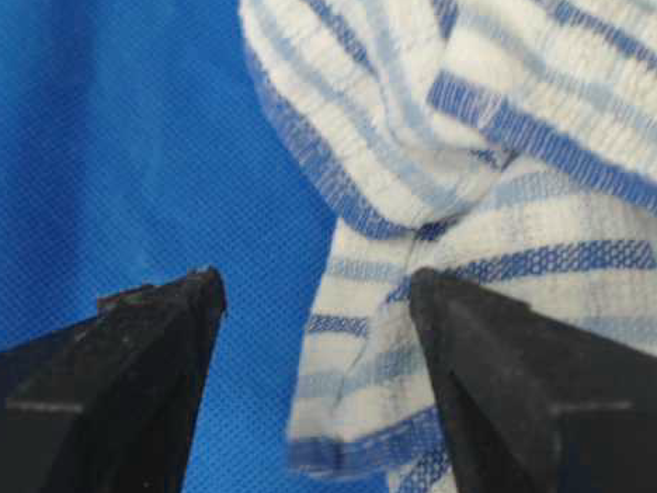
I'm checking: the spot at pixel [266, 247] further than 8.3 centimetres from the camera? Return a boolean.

true

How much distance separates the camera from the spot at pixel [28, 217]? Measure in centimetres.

Roughly 19.5 centimetres.

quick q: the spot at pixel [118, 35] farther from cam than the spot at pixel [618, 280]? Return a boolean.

true

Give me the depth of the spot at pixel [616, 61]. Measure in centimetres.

Roughly 16.3 centimetres from the viewpoint.

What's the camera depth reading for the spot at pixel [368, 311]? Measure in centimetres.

About 17.7 centimetres from the camera.

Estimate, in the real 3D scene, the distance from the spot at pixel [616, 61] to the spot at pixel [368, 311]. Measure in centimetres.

Approximately 6.4 centimetres.

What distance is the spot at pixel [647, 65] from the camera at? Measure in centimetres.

Around 16.3 centimetres.

